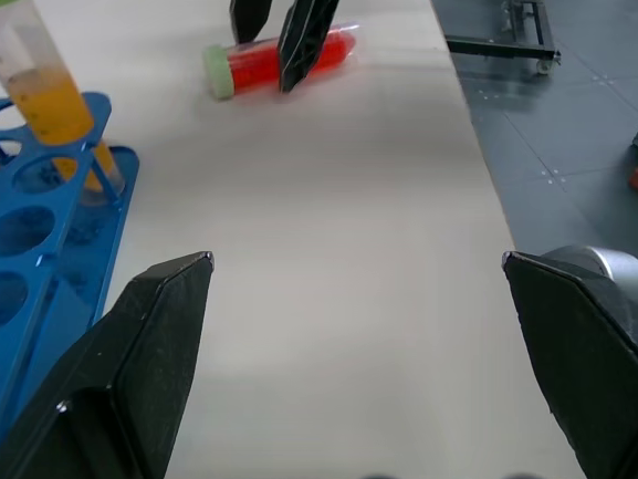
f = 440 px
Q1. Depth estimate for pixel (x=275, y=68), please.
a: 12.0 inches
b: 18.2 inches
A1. a

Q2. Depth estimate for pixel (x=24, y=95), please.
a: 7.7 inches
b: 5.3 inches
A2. a

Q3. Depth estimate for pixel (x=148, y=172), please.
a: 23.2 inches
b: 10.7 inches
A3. b

